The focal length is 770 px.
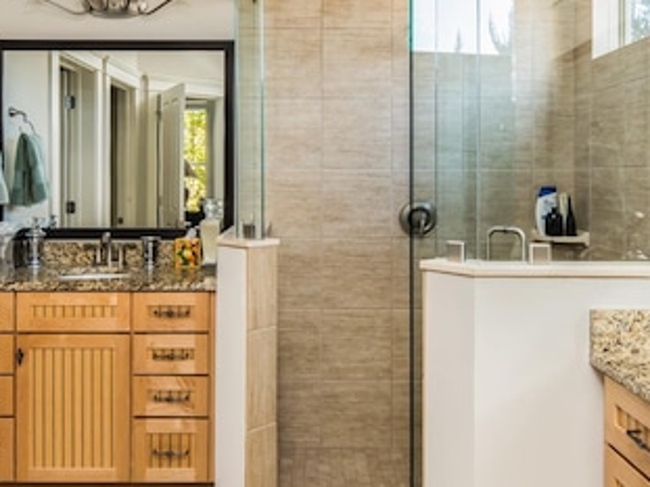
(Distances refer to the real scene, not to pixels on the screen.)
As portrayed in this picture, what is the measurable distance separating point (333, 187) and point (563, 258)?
1.69m

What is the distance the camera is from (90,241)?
12.4 feet

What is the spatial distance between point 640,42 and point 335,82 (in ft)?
4.67

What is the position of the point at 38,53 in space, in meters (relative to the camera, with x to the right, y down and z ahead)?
(-1.37, -0.91, 3.83)

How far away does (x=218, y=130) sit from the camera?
3.80 metres

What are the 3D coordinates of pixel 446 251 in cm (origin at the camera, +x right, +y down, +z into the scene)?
(31, 2, 196)

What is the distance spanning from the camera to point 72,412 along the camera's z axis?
126 inches

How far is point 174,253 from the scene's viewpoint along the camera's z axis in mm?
3714

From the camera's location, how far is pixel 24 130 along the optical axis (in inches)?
150

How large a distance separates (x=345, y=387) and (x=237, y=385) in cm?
95

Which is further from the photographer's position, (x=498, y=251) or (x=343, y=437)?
(x=343, y=437)

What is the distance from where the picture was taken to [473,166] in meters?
2.04

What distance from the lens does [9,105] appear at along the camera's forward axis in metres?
3.82

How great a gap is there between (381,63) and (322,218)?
2.44 ft

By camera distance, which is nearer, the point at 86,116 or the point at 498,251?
the point at 498,251

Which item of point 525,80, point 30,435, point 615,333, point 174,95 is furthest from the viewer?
point 174,95

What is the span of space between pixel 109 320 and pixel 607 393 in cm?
211

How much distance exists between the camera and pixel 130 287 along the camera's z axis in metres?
3.18

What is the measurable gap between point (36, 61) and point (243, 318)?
2.02 m

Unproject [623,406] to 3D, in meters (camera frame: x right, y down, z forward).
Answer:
(0.66, 0.36, 1.64)

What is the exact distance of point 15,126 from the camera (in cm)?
382

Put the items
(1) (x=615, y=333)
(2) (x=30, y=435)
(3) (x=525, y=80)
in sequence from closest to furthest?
1. (1) (x=615, y=333)
2. (3) (x=525, y=80)
3. (2) (x=30, y=435)

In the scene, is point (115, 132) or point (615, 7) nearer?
point (615, 7)
